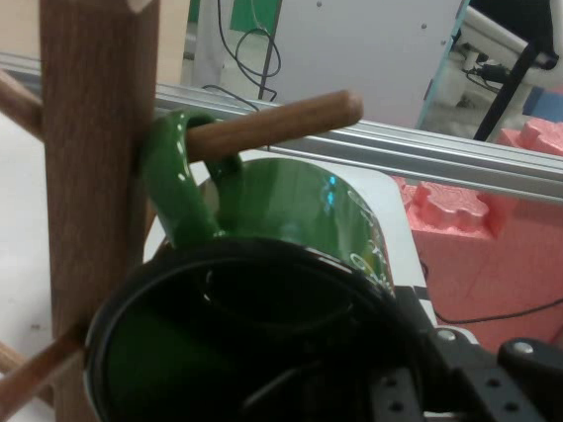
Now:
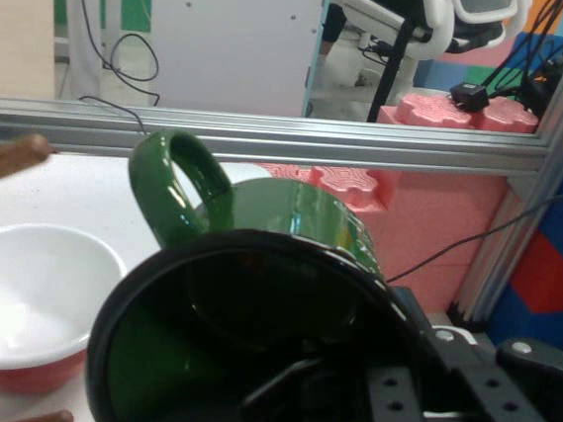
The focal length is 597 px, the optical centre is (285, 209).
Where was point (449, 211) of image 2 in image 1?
out of view
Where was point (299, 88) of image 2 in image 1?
[416, 100]
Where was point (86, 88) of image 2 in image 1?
[207, 79]
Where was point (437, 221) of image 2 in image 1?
[548, 258]
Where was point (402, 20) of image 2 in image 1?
[525, 44]
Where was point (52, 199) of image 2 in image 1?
hidden
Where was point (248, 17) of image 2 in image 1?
[378, 22]
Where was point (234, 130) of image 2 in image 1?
[354, 136]
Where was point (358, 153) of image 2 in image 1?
[479, 175]
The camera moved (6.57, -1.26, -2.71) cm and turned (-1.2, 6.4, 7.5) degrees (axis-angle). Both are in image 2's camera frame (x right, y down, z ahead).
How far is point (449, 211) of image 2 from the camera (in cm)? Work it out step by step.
In image 1: out of view, so can't triangulate
Depth by eye ≈ 122.7 cm
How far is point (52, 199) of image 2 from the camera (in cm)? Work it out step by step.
In image 1: hidden, so can't triangulate
Depth by eye ≈ 65.6 cm
